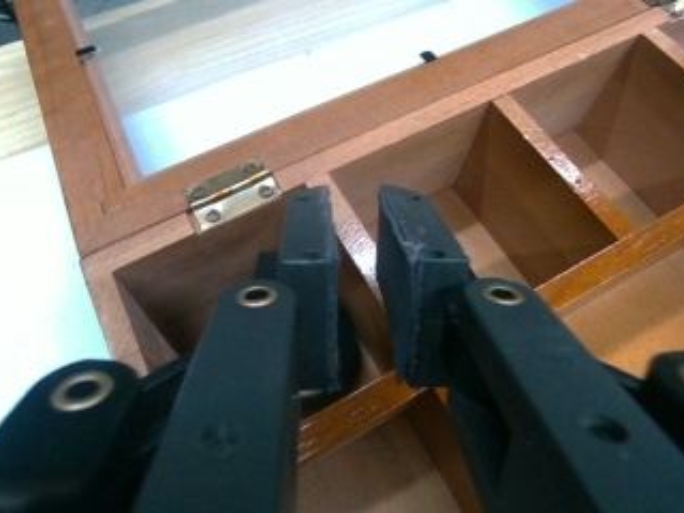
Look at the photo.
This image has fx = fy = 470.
- the point at (146, 182) observed depth (inches): 5
- the divider seen at (362, 266) observed depth (inches): 5
- the brass hinge seen at (231, 193) observed depth (inches): 5
- the point at (332, 41) observed depth (inches): 9
